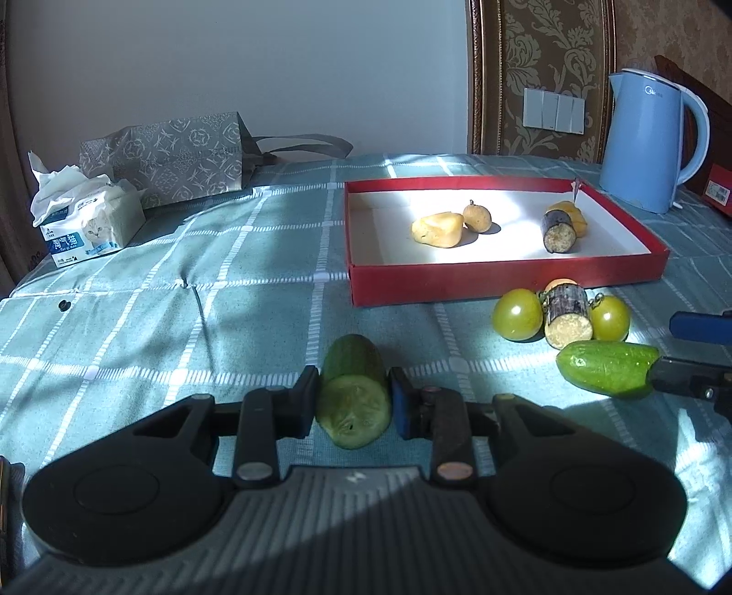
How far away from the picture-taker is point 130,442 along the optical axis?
6.1 centimetres

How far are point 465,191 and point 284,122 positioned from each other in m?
0.478

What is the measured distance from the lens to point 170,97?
610mm

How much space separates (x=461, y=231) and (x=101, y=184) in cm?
43.2

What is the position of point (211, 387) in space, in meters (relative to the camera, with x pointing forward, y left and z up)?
(0.191, 0.089, -0.060)

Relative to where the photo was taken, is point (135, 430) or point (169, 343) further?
point (169, 343)

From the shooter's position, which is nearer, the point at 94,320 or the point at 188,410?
the point at 188,410

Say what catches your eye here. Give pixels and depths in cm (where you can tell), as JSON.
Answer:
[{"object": "shallow red tray", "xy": [503, 279], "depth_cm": 23.0}, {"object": "tissue pack", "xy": [89, 224], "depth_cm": 32.1}, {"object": "small round brown fruit", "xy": [477, 217], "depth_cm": 31.1}, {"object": "teal checked cloth", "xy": [192, 256], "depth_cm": 32.2}, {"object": "blue kettle", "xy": [649, 142]}, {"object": "grey patterned bag", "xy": [169, 158], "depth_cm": 42.3}]

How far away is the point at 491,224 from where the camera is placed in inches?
13.23

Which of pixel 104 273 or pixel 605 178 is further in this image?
pixel 605 178

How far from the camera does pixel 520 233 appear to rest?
0.321 m

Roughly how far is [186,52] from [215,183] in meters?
0.436

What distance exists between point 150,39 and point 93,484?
0.886 metres

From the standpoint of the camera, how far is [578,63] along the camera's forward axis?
520 mm

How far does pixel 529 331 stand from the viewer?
196 millimetres

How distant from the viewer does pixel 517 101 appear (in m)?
0.586

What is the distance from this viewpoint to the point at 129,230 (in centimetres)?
37.8

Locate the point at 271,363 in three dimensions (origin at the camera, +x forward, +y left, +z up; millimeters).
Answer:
(209, 54, -46)
